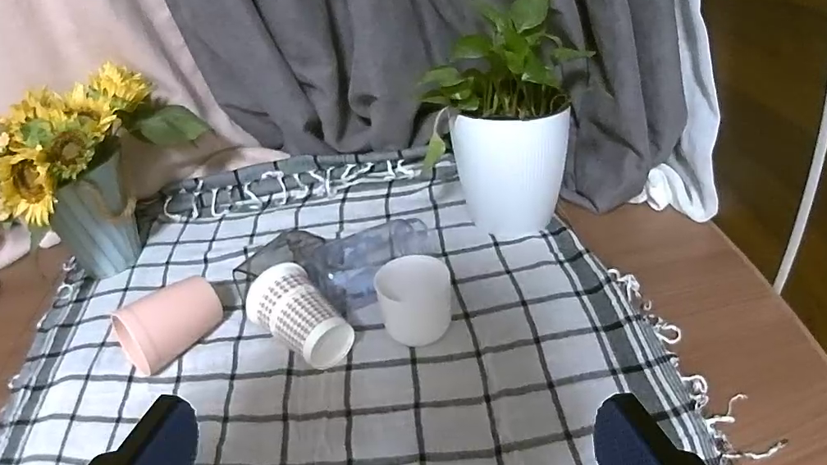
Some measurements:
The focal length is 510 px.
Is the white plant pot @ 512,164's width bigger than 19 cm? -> No.
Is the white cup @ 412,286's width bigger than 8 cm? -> No.
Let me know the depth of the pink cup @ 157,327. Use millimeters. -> Approx. 443 mm.
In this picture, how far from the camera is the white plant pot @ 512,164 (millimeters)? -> Approx. 516 mm.
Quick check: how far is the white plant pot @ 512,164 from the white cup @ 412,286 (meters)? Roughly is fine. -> Approx. 0.18 m.
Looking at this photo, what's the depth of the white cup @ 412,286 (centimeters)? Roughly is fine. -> Approx. 44 cm.
